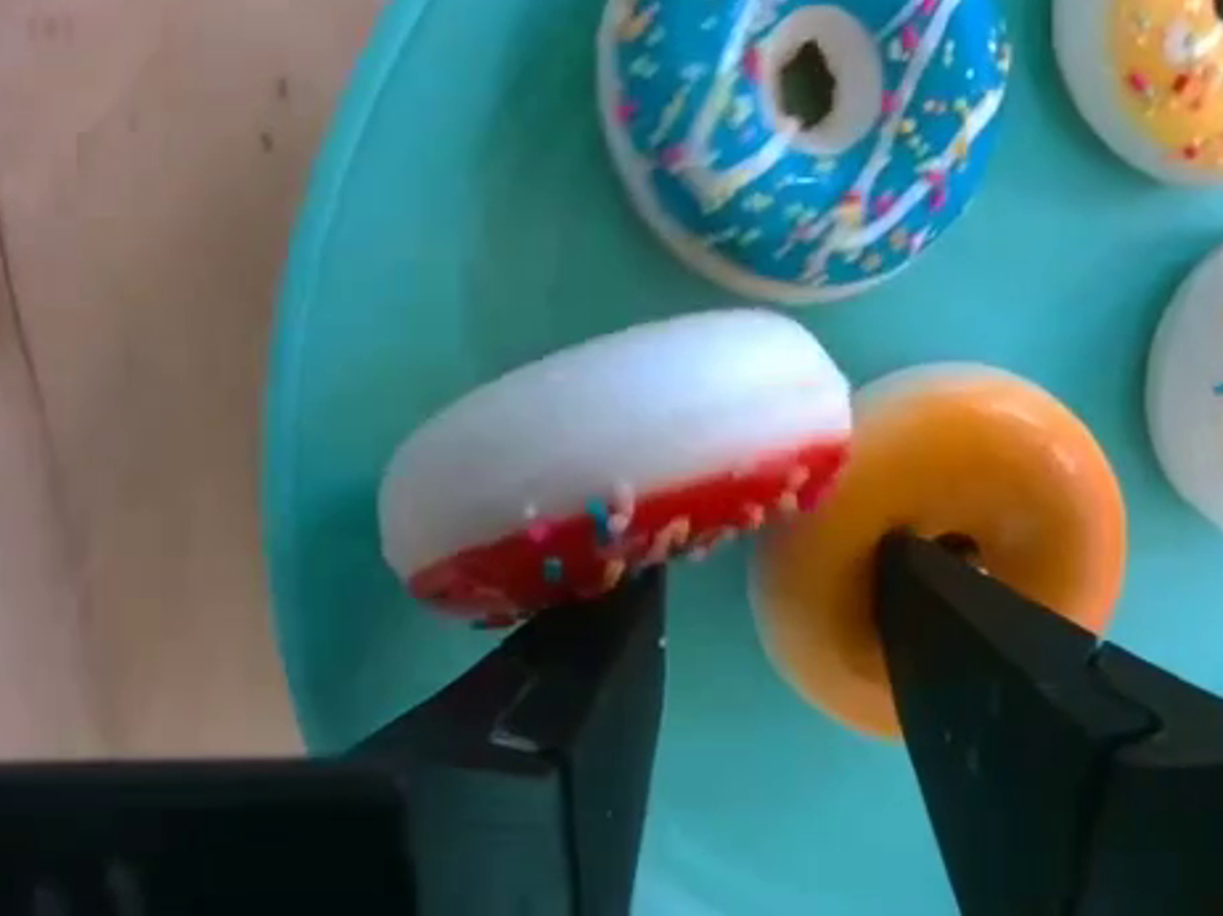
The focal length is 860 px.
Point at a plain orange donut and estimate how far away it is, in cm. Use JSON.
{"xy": [980, 464], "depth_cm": 9.9}
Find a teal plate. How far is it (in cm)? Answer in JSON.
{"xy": [475, 258], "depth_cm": 9.0}
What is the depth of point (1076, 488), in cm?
10.1
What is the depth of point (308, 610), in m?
0.08
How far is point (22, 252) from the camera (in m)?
0.09
